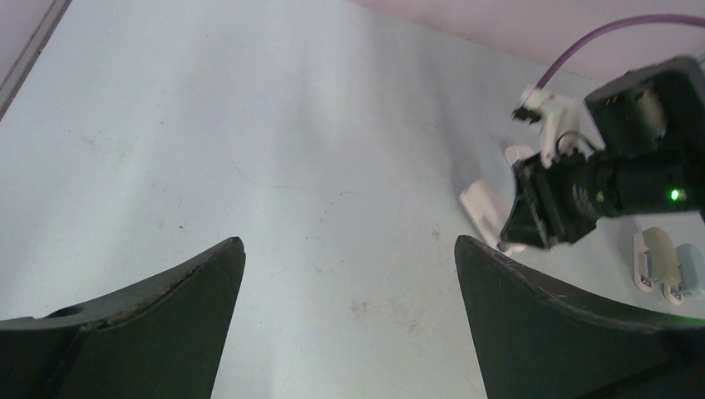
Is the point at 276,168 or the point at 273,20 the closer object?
the point at 276,168

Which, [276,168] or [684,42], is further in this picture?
[684,42]

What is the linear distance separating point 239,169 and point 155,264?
139 millimetres

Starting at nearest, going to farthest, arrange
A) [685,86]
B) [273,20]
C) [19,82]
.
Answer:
[685,86] → [19,82] → [273,20]

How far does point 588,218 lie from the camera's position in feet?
1.121

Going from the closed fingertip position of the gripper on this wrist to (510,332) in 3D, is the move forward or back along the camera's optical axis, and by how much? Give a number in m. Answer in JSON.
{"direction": "back", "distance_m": 0.053}

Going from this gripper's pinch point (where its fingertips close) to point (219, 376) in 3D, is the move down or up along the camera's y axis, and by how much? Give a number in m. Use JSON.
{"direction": "down", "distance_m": 0.146}

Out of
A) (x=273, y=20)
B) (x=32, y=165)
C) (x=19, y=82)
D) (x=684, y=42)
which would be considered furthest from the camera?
(x=684, y=42)

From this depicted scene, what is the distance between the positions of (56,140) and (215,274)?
1.258ft

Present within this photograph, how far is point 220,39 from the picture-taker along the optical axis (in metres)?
0.505

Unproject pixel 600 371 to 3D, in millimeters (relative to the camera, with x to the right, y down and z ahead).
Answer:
(43, 30, 63)

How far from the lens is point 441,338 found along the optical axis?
41.4 cm

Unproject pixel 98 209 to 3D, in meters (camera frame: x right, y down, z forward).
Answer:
(-0.260, 0.009, 0.358)

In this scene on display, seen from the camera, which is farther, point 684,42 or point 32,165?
point 684,42

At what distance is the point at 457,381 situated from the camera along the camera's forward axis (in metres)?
0.397

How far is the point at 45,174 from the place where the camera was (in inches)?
14.02

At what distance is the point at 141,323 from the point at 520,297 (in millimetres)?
89

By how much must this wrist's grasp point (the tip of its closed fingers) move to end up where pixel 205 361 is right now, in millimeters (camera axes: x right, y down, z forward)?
(-43, 32, -40)

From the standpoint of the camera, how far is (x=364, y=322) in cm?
39.4

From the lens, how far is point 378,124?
52.9 cm

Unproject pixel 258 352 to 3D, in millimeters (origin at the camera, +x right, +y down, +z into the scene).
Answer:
(-94, 148, 348)

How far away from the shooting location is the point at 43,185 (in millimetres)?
351

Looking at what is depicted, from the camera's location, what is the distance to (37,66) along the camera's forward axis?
0.404 meters

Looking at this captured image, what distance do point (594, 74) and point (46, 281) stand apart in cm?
102.0

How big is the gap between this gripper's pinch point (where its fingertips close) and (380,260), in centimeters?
29.1

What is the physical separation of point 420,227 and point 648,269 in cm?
39.3
